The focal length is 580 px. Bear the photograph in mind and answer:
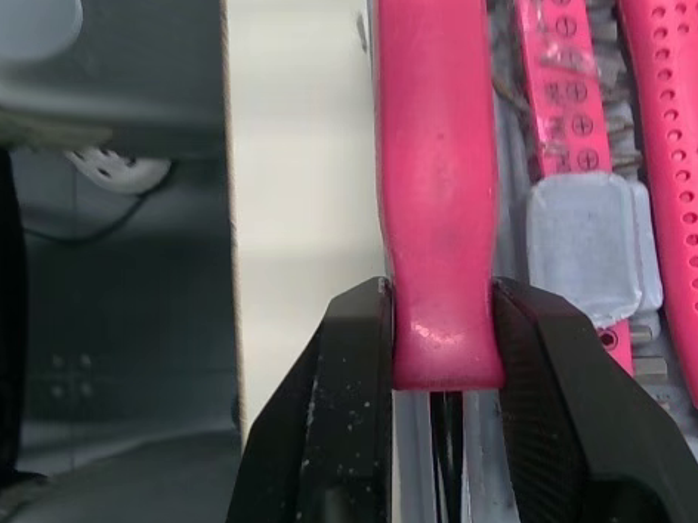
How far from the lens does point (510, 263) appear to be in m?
0.129

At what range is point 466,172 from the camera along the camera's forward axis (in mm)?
91

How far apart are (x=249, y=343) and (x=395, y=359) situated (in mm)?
66

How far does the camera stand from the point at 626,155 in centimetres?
12.4

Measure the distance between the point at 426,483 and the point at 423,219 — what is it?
5.9 centimetres

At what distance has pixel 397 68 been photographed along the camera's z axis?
0.095 metres

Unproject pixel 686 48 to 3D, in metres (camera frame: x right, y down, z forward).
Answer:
(0.074, -0.047, 0.120)

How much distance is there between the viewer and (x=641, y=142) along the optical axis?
0.408 ft

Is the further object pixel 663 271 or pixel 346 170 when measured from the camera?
pixel 346 170

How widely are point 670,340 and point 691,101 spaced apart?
0.173 feet

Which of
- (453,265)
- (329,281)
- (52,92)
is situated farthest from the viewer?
(52,92)

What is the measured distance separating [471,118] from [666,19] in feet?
0.214

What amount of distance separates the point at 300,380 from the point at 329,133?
89 mm

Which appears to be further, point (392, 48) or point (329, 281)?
point (329, 281)

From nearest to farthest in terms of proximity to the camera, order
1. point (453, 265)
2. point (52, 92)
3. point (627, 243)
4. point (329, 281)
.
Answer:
point (453, 265) < point (627, 243) < point (329, 281) < point (52, 92)

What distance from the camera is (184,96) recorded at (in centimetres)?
28.3

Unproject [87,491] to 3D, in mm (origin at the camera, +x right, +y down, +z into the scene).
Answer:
(-103, 91, 239)

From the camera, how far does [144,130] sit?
0.913 ft

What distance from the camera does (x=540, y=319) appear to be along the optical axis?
2.99 inches

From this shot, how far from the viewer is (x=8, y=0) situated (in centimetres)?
22.6

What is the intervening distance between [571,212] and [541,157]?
0.045ft

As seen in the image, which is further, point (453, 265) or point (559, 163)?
point (559, 163)

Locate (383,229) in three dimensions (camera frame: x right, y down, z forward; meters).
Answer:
(0.006, -0.005, 0.095)
